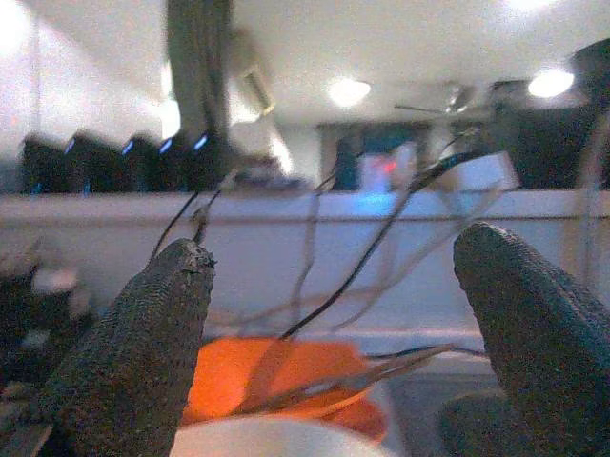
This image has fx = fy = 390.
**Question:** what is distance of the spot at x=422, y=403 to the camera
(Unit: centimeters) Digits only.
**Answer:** 40.9

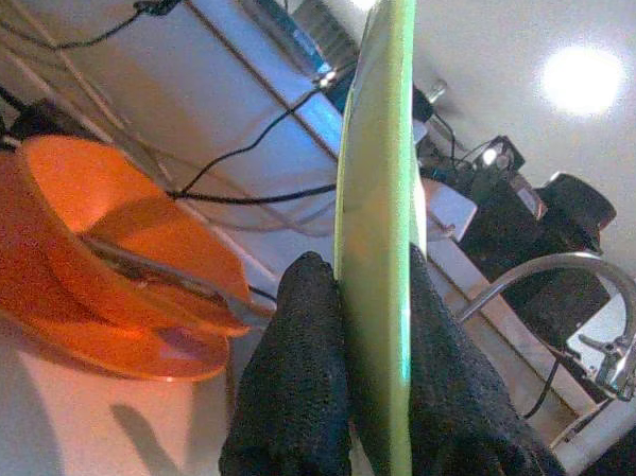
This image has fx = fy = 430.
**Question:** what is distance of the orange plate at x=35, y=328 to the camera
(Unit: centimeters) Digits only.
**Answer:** 21.3

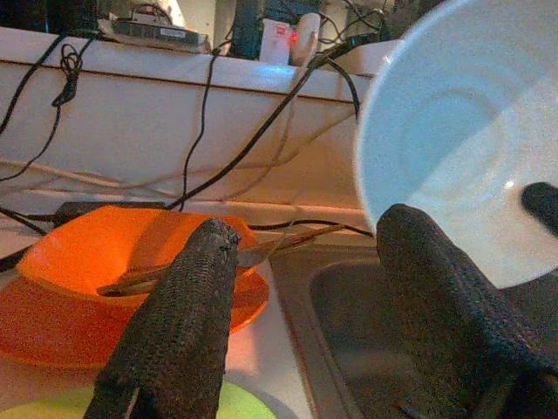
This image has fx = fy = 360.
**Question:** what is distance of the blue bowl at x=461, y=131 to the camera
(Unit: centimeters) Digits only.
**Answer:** 19.9

